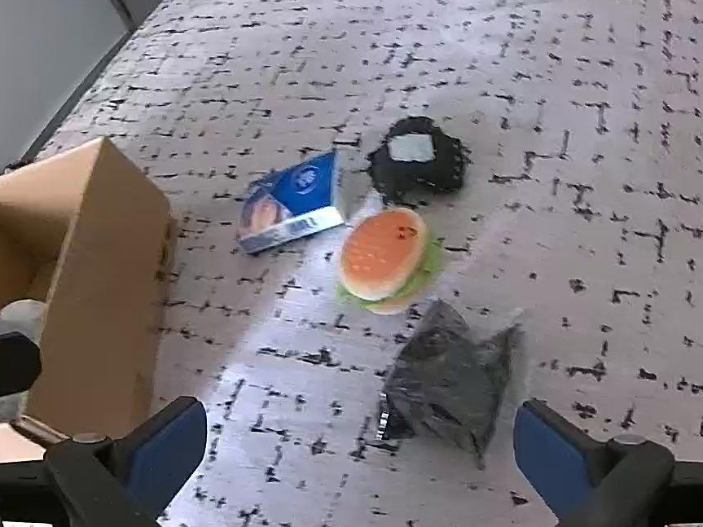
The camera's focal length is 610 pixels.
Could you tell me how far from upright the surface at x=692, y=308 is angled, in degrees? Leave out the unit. 90
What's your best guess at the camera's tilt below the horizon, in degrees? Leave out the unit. 49
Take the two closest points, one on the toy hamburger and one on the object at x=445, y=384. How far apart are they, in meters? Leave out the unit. 0.015
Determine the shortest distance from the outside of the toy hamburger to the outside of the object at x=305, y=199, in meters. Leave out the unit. 0.036
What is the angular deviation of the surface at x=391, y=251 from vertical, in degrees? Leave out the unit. 86
